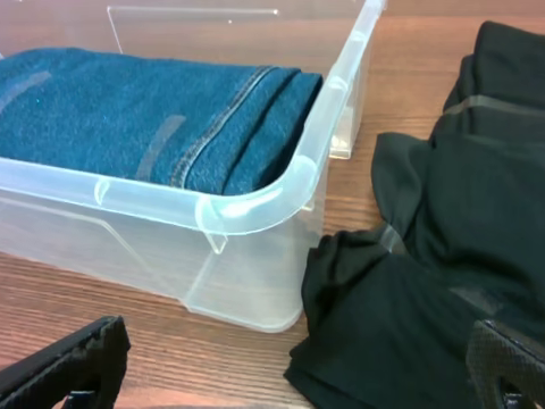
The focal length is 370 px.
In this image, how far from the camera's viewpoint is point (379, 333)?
0.193m

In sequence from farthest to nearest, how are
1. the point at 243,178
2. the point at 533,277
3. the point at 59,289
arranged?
the point at 59,289
the point at 243,178
the point at 533,277

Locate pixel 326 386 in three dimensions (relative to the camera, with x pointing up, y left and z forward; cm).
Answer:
(-9.5, -2.9, 19.1)

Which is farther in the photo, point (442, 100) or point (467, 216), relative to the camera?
point (442, 100)

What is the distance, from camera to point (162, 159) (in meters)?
0.247

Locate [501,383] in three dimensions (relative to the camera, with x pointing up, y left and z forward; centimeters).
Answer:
(-4.0, -5.1, 7.8)

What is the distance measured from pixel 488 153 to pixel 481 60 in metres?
0.152

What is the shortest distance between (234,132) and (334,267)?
0.384ft

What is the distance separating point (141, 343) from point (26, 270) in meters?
0.123

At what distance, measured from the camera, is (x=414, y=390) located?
7.02 inches

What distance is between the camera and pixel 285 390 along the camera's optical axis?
0.678 feet

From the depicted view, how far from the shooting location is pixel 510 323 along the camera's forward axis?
181 millimetres

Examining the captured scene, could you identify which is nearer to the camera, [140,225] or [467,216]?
[140,225]

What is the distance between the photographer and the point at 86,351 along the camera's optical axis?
3.18 inches

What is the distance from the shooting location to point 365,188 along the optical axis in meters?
0.304

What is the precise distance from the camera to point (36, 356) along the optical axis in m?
0.073

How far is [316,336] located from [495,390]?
13.0 centimetres

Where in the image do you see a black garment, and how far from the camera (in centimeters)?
(505, 216), 20.0 centimeters

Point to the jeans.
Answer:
(132, 114)
